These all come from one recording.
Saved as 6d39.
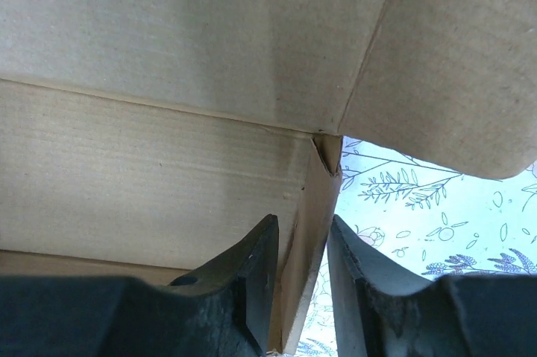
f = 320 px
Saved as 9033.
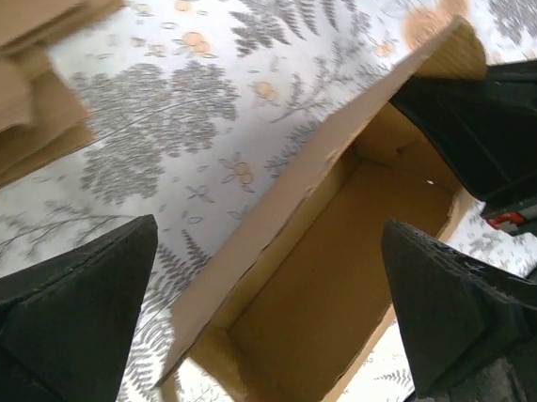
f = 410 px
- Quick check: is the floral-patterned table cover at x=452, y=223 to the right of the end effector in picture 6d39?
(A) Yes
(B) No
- A
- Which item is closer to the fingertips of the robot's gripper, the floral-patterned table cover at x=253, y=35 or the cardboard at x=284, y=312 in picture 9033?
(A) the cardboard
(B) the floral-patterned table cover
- A
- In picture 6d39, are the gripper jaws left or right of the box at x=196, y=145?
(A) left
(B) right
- B
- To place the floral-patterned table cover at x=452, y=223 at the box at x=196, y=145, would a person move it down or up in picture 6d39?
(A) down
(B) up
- B
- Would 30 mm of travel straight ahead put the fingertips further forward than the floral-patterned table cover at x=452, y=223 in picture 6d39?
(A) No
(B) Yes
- B
